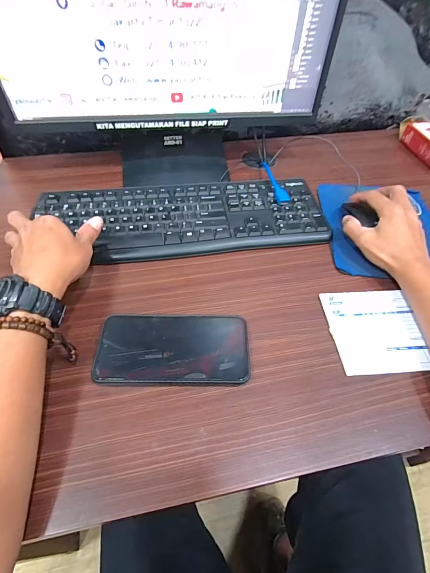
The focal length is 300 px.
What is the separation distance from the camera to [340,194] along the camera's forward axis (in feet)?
1.704

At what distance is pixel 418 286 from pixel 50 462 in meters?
0.418

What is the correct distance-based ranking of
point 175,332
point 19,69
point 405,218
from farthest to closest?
point 19,69 → point 405,218 → point 175,332

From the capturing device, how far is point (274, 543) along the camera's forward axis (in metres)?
0.679

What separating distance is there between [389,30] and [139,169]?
538 mm

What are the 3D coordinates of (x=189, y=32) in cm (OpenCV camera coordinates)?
(-3.5, -35.2, 41.9)

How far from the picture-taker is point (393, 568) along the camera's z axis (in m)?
0.410

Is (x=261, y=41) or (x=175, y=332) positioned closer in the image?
(x=175, y=332)

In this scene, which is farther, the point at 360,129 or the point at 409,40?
the point at 360,129

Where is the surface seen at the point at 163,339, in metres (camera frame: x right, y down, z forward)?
(-0.056, 0.058, 0.335)

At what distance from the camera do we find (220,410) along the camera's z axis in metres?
0.301

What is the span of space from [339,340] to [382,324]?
62mm

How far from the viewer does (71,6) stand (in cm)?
38.4

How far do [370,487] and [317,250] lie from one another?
365mm

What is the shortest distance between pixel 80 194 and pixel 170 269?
20.7cm

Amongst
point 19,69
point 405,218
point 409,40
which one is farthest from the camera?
point 409,40

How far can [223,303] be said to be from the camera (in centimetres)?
38.0

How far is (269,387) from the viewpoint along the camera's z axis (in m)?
0.315

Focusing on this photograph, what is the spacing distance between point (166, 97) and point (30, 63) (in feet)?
0.620

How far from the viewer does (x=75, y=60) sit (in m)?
0.427

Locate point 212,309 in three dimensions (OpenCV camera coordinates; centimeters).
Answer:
(-0.3, 2.8, 37.4)

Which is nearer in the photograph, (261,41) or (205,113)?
(261,41)

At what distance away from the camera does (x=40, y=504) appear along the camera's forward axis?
25.0 cm
